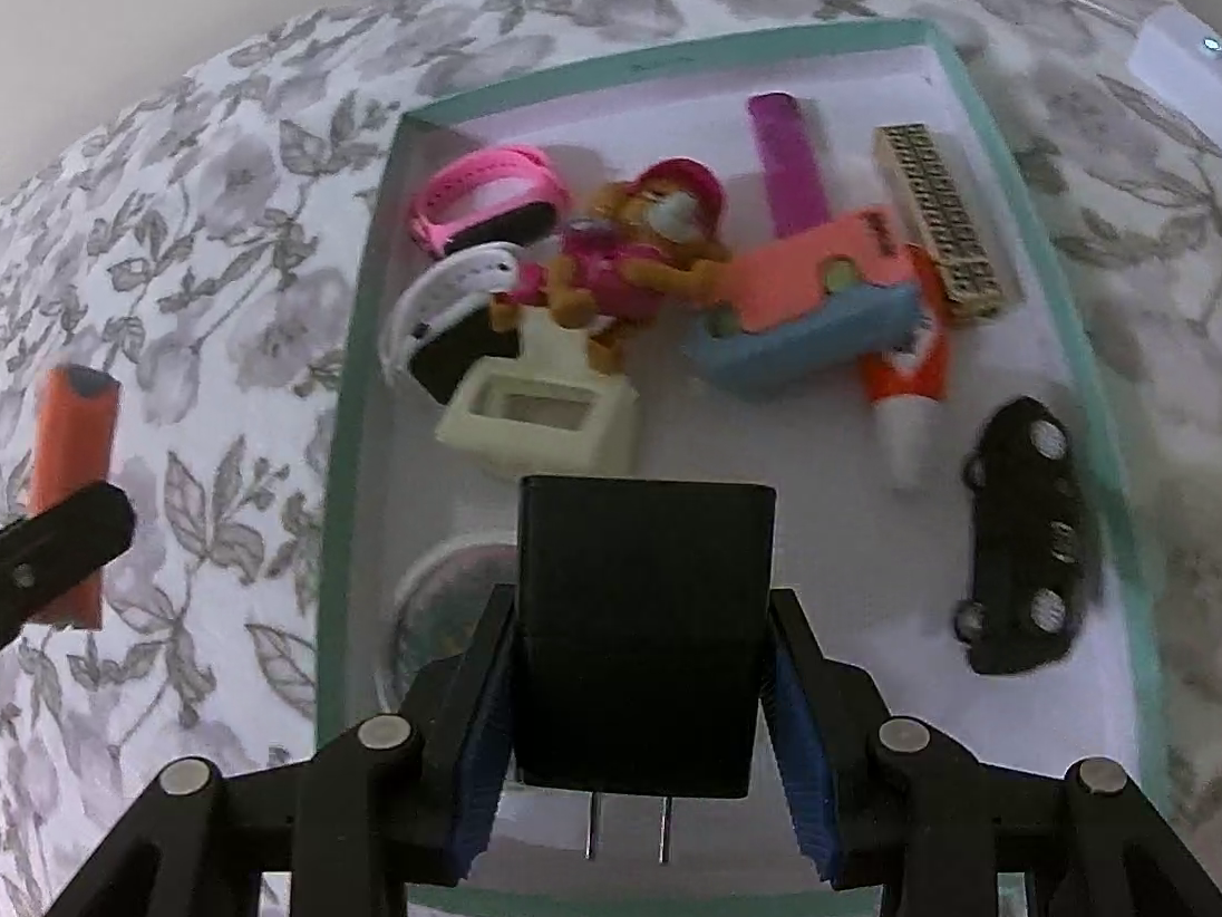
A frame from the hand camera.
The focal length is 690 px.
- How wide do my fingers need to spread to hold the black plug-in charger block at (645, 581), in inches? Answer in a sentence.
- From the image, the width of the black plug-in charger block at (645, 581) is estimated at 1.5 inches.
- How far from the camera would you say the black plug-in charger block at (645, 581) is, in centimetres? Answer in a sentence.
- From the lens, the black plug-in charger block at (645, 581) is about 10.5 centimetres away.
